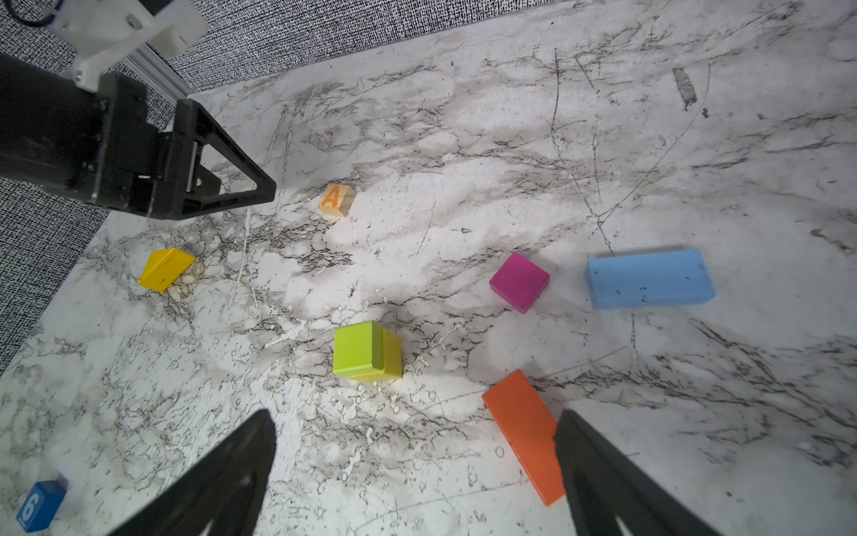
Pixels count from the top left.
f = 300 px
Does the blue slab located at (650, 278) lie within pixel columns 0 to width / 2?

no

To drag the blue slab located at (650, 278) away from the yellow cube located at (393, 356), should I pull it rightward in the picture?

yes

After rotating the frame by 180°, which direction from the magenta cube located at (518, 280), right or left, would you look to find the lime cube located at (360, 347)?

right

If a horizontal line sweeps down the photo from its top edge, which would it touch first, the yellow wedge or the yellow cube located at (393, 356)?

the yellow wedge

